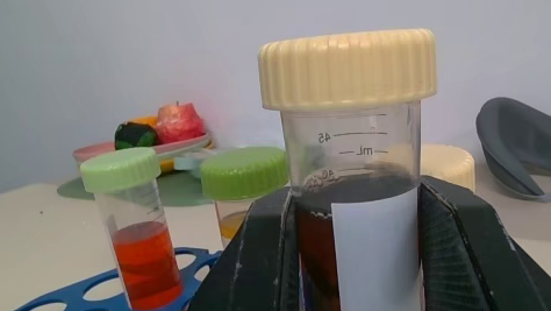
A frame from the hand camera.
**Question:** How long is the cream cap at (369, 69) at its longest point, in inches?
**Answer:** 1.2 inches

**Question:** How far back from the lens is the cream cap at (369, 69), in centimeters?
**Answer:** 7.6 centimeters

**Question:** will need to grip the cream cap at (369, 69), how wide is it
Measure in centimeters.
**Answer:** 1.2 centimeters

